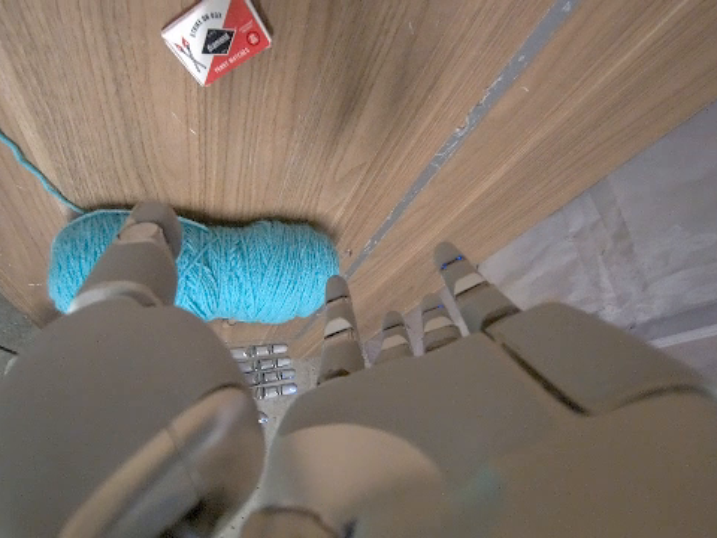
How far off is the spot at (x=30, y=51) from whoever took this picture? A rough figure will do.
191 mm

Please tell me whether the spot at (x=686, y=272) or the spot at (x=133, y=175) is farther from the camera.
the spot at (x=686, y=272)

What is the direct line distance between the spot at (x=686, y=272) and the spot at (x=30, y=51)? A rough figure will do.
603 mm

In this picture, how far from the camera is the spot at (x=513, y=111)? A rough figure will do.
329 mm

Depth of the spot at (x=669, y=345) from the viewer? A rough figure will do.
395 mm

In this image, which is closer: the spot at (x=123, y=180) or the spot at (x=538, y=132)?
the spot at (x=123, y=180)

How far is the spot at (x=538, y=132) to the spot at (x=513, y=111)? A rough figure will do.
55 mm

